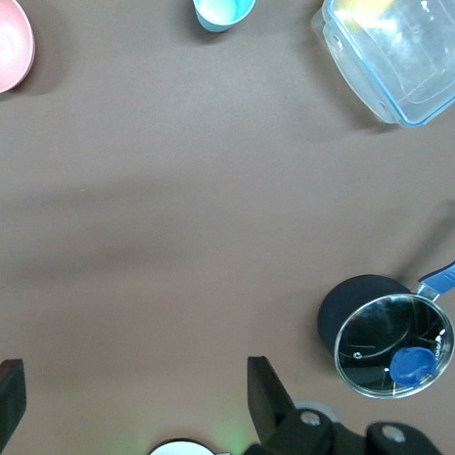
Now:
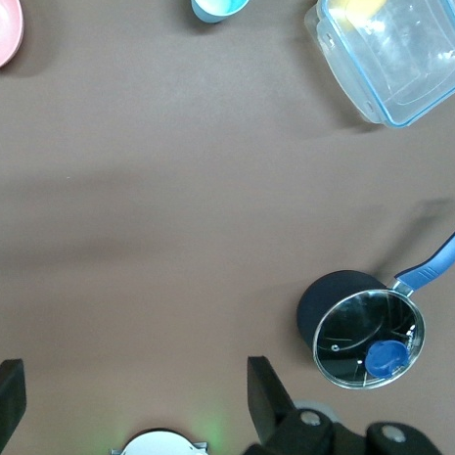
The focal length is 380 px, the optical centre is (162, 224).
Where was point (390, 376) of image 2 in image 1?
[419, 385]
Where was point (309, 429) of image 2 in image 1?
on the gripper
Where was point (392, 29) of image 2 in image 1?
[403, 27]
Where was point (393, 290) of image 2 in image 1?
[418, 294]
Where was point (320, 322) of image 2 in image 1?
[341, 329]
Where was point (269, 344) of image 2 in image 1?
[290, 352]
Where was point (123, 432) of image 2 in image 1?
[145, 442]
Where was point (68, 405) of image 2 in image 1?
[90, 415]
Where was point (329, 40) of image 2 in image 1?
[336, 42]
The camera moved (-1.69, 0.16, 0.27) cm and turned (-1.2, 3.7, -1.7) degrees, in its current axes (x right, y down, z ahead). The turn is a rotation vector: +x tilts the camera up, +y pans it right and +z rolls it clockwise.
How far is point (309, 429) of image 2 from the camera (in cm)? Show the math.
Match in image 1: it moves with the camera, so can't triangulate
Depth ≈ 9.9 cm
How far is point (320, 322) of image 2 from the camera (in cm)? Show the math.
Match in image 1: (341, 329)
Lens distortion: small
With the camera's turn undone = (341, 329) rotated by (1.2, -3.7, 1.7) degrees = (308, 322)
Shift in x = 308 − 320 = -12 px
Pixels from centre = 308 − 162 = 146 px
Depth = (focal length × move right − pixels from centre × move ahead) ÷ shift = (380 × (-1.69) − 146 × 0.27) ÷ (-12) = (-642.2 − 39.42) ÷ (-12) = -681.62 ÷ (-12) = 56.8 cm
